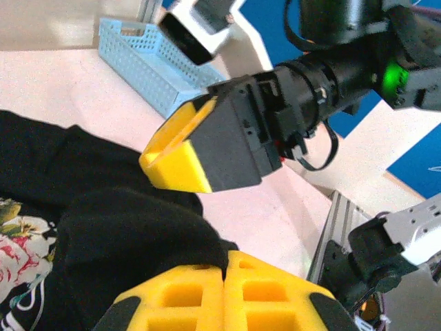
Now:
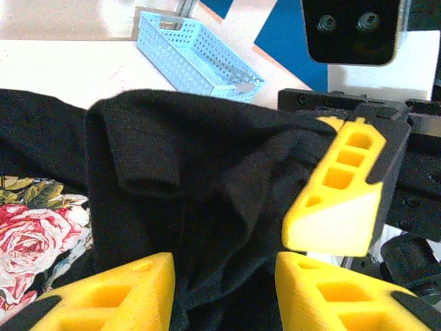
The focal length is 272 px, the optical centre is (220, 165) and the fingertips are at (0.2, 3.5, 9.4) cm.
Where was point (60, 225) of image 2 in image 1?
[17, 255]
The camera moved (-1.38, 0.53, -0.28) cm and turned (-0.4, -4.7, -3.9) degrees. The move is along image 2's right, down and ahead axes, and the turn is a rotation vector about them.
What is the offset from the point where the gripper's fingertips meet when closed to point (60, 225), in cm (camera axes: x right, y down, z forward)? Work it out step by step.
In image 1: (17, 255)
Lens distortion: small
Corrected for the turn = (17, 255) rotated by (0.4, 4.7, 3.9) degrees = (45, 236)
Disparity in x = 45 − 60 = -15 px
Pixels from centre = 45 − 220 = -175 px
Depth = (focal length × move right − pixels from centre × move ahead) ÷ disparity = (272 × (-1.38) − (-175) × (-0.28)) ÷ (-15) = (-375.36 − 49) ÷ (-15) = -424.36 ÷ (-15) = 28.3 cm
Right of the camera ≈ -16.9 cm
Down from the camera ≈ 6.3 cm
Offset = (right, down, depth) − fingertips = (-16.9, 6.3, 28.3) − (0.2, 3.5, 9.4) = (-17.1, 2.8, 18.9) cm
Between the fingers? no
